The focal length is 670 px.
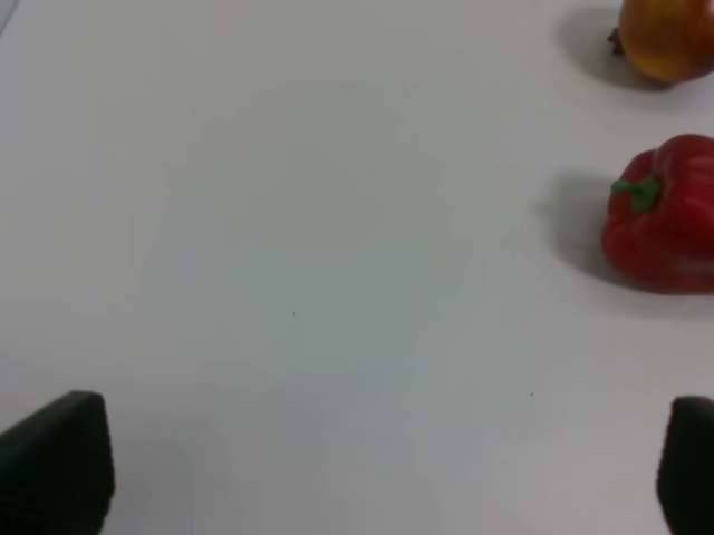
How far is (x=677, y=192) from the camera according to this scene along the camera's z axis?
0.297m

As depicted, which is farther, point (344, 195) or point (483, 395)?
point (344, 195)

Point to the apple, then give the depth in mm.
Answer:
(671,38), 368 mm

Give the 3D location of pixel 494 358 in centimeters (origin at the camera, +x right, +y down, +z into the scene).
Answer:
(6.5, 4.3, 33.3)

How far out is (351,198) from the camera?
0.371m

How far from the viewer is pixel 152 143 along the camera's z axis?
1.250 feet

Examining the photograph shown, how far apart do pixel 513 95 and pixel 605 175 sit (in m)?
0.075

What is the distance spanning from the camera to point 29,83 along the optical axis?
1.302 feet

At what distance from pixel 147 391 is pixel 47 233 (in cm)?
10.4

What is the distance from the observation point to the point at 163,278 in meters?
0.343

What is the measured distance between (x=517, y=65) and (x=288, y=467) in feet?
0.925

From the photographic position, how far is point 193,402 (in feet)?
1.031

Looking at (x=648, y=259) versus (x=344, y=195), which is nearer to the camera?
(x=648, y=259)

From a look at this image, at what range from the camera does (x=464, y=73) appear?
0.421 meters

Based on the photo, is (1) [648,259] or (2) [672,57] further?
(2) [672,57]

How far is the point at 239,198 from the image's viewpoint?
367 millimetres

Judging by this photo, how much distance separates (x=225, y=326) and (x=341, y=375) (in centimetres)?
6.2

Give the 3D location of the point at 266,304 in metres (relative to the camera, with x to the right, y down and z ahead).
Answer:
(-0.049, 0.017, 0.339)
